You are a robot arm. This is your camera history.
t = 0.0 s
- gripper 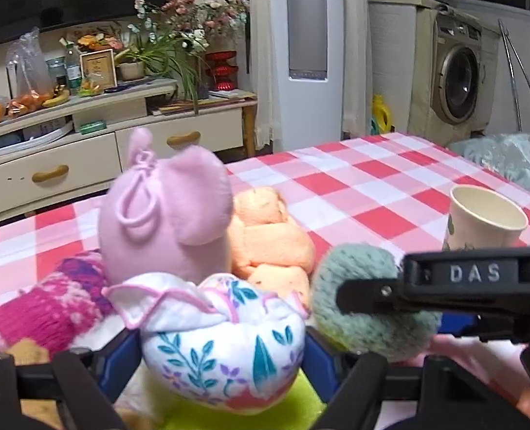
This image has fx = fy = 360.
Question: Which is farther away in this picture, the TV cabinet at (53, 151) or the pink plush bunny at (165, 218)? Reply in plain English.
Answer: The TV cabinet.

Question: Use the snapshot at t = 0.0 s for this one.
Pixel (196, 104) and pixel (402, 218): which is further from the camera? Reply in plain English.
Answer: Pixel (196, 104), I'd say.

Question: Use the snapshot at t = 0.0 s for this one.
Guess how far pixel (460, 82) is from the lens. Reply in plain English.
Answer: Pixel (460, 82) sits about 171 cm away.

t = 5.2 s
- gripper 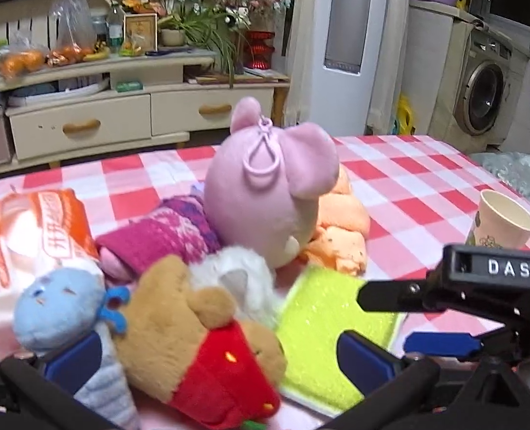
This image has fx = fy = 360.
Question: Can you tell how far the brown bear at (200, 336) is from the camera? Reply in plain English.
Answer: About 16 cm from the camera.

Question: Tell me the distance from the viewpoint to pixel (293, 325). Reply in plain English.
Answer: That's 23 cm.

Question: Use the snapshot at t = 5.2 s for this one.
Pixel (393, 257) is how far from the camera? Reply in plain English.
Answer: 33 cm or so.

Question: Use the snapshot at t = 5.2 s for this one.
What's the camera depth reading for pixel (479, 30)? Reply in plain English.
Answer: Estimated at 145 cm.

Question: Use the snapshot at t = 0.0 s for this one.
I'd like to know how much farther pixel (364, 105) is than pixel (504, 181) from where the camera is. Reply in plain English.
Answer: It's 100 cm deeper.

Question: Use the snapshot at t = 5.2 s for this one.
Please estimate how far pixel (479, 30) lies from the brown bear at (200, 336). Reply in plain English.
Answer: They're about 201 cm apart.

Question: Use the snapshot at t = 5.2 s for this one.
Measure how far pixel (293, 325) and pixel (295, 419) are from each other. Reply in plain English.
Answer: I get 6 cm.

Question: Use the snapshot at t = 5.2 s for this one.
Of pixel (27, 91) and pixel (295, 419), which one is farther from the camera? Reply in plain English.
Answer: Farther: pixel (27, 91)

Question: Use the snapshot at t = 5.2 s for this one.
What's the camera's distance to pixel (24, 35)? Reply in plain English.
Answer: Looks like 108 cm.

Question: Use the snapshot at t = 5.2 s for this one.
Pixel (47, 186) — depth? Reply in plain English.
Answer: The depth is 37 cm.

